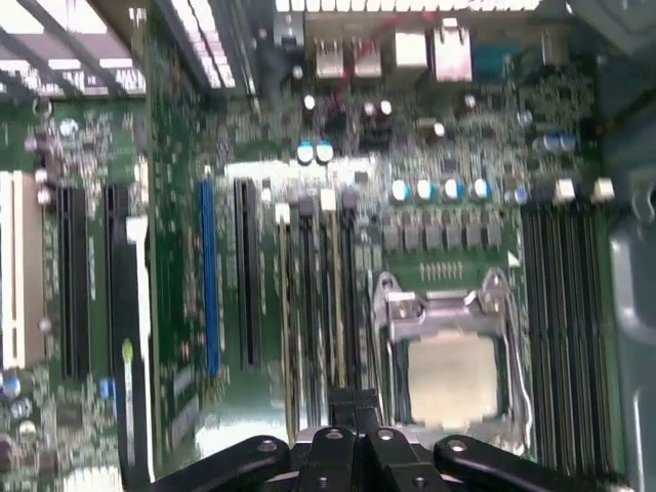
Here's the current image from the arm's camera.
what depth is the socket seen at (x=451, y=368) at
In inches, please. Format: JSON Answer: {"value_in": 7.7}
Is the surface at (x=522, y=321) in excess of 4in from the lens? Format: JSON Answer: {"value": true}
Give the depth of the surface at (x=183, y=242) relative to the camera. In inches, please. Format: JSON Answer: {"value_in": 6.1}
